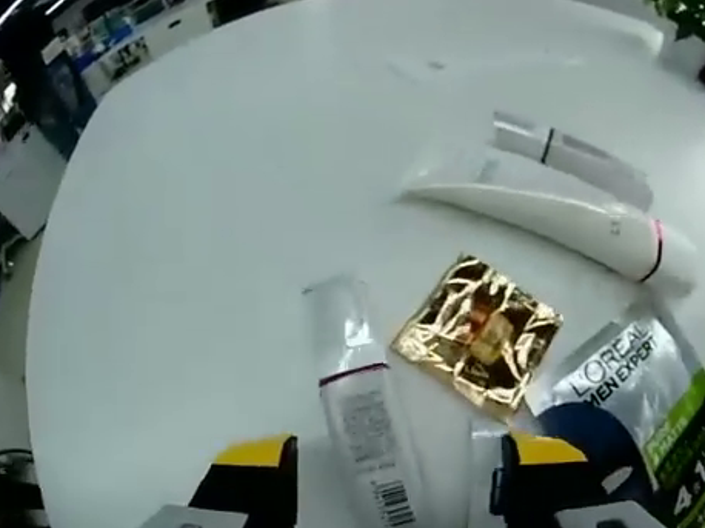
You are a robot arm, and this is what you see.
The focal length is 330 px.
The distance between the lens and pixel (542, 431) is 10.8 centimeters.
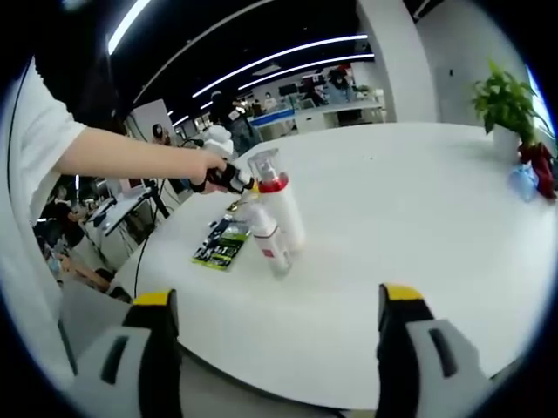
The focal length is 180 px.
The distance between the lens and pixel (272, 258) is 24.3 centimeters.
